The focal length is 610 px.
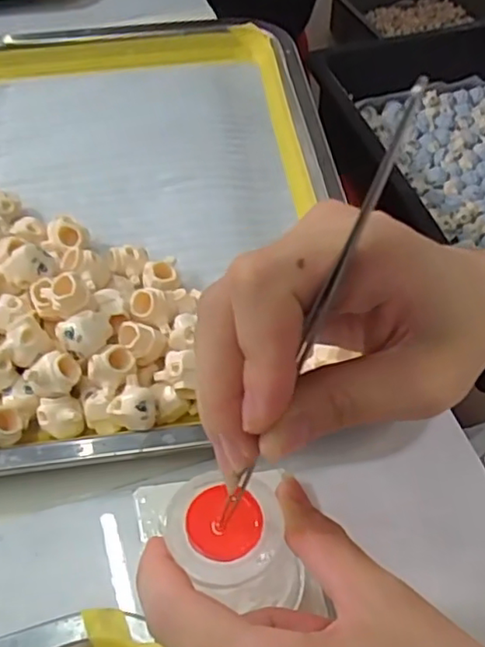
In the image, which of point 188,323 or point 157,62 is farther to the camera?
point 157,62

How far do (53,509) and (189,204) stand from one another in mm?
203

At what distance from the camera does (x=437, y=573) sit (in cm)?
24.5

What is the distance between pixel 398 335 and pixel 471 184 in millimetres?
582

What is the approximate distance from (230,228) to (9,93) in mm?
225

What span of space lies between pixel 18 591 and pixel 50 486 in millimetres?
51

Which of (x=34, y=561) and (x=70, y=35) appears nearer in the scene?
(x=34, y=561)

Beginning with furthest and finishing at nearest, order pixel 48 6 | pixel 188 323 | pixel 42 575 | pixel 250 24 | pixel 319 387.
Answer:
pixel 48 6 > pixel 250 24 > pixel 188 323 > pixel 42 575 > pixel 319 387

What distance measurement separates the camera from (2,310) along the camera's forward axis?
30.0cm

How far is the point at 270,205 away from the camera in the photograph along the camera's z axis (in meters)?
0.386

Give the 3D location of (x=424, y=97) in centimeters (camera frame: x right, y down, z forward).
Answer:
(22.2, -26.8, 78.1)

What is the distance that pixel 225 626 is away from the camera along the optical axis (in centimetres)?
15.4

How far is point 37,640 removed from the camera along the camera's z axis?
8.55 inches

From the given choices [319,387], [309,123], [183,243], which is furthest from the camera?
[309,123]

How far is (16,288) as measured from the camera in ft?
1.014

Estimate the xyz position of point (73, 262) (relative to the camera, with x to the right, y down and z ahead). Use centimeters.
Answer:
(-8.5, -2.8, 31.7)

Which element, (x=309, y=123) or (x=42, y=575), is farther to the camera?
(x=309, y=123)

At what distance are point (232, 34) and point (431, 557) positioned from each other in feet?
1.323

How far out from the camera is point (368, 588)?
17.2 cm

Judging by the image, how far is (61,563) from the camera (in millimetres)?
250

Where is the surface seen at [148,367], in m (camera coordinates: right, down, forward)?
(-0.045, 0.023, 0.294)

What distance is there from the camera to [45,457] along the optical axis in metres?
0.266

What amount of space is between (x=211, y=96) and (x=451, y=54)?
0.435 meters
